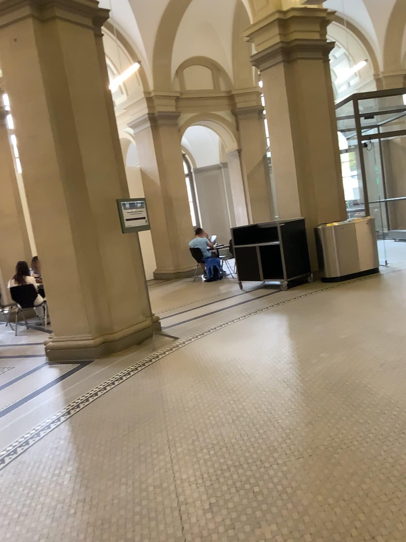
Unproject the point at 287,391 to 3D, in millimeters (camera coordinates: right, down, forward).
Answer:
(655, 955, 3535)

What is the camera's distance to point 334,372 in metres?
3.75

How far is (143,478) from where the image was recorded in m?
2.64

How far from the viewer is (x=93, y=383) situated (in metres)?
4.39

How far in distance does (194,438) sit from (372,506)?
124 centimetres

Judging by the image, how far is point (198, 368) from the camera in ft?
14.5

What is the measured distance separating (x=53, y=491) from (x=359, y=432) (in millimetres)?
1873

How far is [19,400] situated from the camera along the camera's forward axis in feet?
13.9

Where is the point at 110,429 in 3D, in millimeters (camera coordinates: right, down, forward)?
(-696, 1187, 3350)

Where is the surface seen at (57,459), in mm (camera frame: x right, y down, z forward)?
(-988, 1278, 3043)

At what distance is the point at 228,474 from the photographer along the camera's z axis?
2.55 metres

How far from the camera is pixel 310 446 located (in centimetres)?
269

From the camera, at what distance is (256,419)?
316cm

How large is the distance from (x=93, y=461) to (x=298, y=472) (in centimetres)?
133

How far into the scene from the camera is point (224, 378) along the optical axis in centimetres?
404
